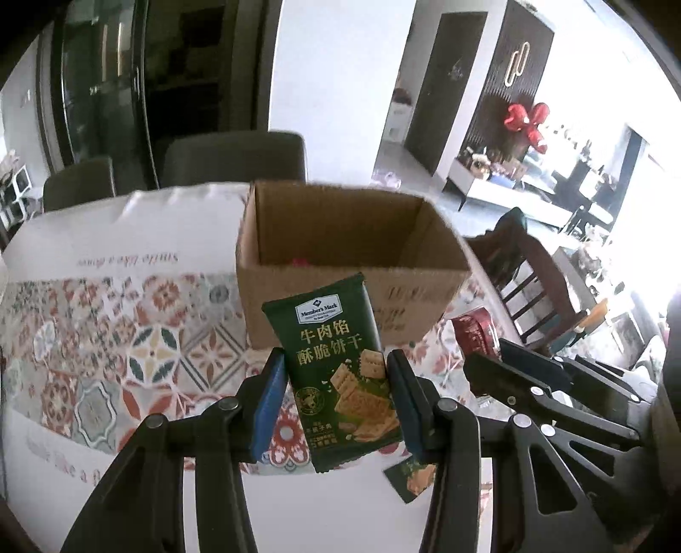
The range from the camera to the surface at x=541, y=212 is 2.2 m.
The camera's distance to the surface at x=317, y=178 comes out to 1.4 m.
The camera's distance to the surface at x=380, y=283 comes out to 0.2 m.
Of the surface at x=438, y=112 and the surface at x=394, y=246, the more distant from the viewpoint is the surface at x=438, y=112.
